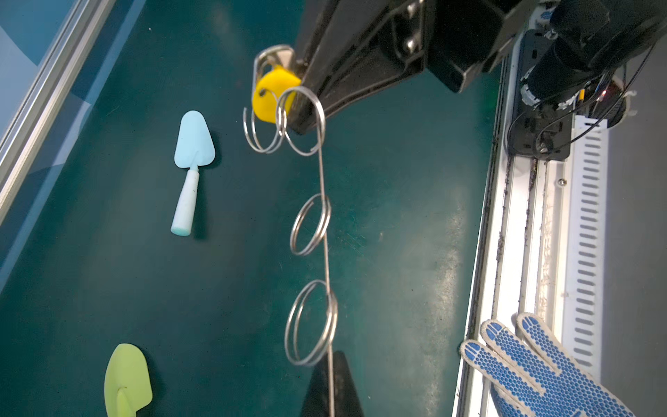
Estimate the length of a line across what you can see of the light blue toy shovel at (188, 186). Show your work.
Real size ≈ 19.0 cm
Endpoints: (179, 235), (202, 115)
Size in pixels = sqrt((202 - 179)^2 + (235 - 115)^2) = 122 px
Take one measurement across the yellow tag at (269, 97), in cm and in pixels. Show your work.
Real size ≈ 2.6 cm
Endpoints: (257, 116), (287, 70)
Size in pixels = sqrt((287 - 257)^2 + (116 - 70)^2) = 55 px
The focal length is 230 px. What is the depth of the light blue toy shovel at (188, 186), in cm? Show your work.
Depth = focal length * real size / size in pixels = 230 * 19.0 / 122 = 35.8 cm
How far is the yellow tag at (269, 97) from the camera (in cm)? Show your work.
Depth = focal length * real size / size in pixels = 230 * 2.6 / 55 = 10.9 cm
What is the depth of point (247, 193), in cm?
37.1
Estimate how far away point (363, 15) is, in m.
0.09
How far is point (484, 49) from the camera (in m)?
0.10
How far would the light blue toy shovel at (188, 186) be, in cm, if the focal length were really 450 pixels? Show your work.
Depth = focal length * real size / size in pixels = 450 * 19.0 / 122 = 70.1 cm
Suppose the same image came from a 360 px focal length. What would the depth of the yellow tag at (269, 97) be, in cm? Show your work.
Depth = focal length * real size / size in pixels = 360 * 2.6 / 55 = 17.0 cm
